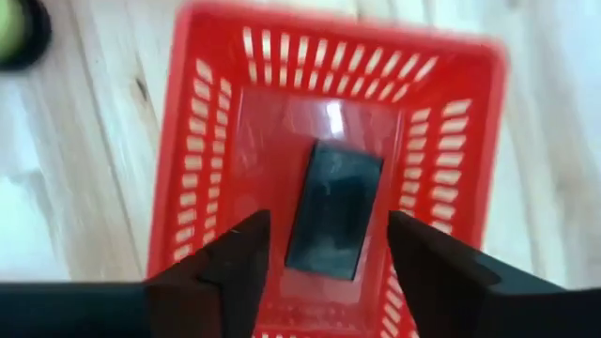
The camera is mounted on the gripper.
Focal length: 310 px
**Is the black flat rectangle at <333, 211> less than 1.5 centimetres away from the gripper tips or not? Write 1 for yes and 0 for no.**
0

